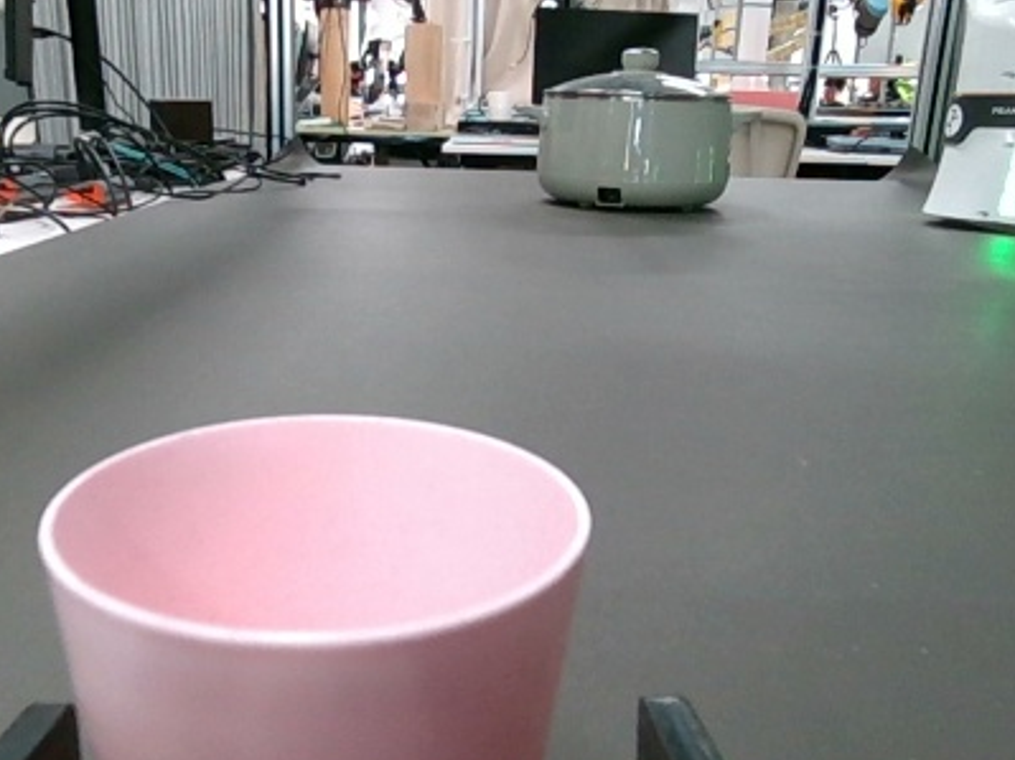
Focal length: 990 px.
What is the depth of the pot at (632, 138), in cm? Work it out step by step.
True span ≈ 23.3 cm
Edges: (543, 128), (731, 128)
Span in the image = 731 − 543 = 188 px
Distance = focal length × true span ÷ span in the image = 990 × 23.3 ÷ 188 = 122.7 cm
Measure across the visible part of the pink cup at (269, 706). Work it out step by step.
True span ≈ 5.8 cm
Edges: (80, 706), (550, 706)
Span in the image = 550 − 80 = 470 px
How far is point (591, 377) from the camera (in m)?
0.49
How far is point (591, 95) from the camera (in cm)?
119.0
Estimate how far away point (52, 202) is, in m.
1.21
